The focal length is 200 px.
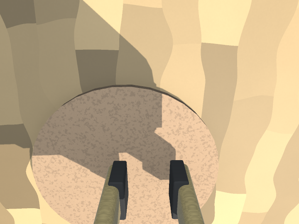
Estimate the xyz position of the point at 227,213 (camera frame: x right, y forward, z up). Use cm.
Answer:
(5.0, 12.9, -6.5)

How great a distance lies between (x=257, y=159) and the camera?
11.3 cm

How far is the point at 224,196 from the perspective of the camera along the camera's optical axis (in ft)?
0.404

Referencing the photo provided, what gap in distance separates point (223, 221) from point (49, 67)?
0.137 m

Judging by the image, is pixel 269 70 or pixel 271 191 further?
pixel 271 191

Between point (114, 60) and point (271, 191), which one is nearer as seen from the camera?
point (114, 60)

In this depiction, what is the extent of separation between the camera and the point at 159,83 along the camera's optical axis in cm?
9.5

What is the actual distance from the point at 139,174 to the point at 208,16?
8.5 centimetres

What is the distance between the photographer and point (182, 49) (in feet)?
0.293

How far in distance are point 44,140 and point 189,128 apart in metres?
0.072

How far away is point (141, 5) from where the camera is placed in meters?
0.082

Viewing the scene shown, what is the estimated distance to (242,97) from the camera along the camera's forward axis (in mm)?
99

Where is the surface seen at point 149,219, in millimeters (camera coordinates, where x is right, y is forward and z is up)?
(0, 123, -66)

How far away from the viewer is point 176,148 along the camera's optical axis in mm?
104

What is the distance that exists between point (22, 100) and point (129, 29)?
6.1 cm

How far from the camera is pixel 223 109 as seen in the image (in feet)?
0.332

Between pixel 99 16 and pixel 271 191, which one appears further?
pixel 271 191
